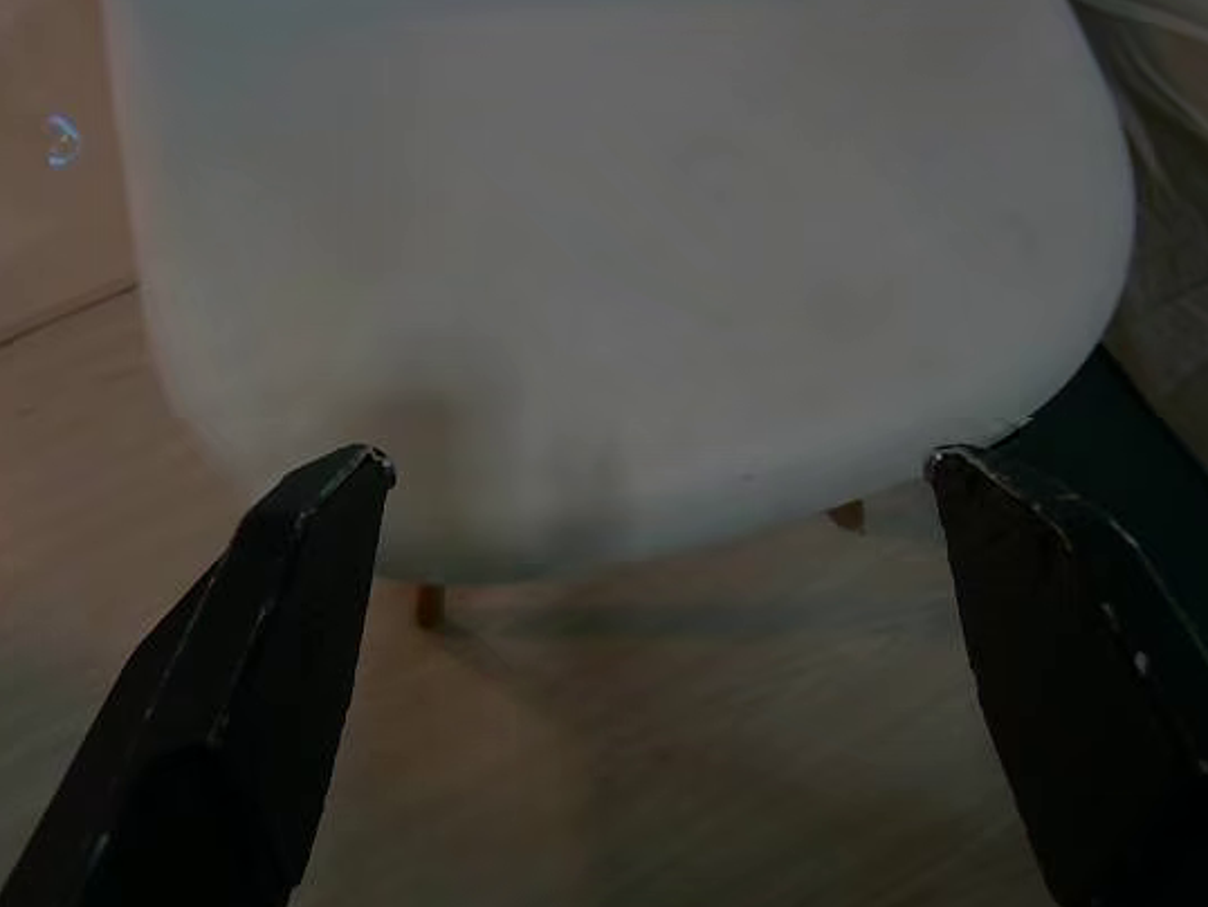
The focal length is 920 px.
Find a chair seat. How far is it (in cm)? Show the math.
Location: (656, 189)
Endpoints: (132, 214), (1129, 204)
Size in pixels = √((1129 − 132)² + (214 − 204)²) = 997 px
Actual size ≈ 43.7 cm
Distance = focal length × actual size / size in pixels = 920 × 43.7 / 997 = 40.3 cm
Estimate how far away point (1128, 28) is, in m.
0.507
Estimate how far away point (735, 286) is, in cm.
39.6
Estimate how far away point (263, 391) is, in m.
0.367
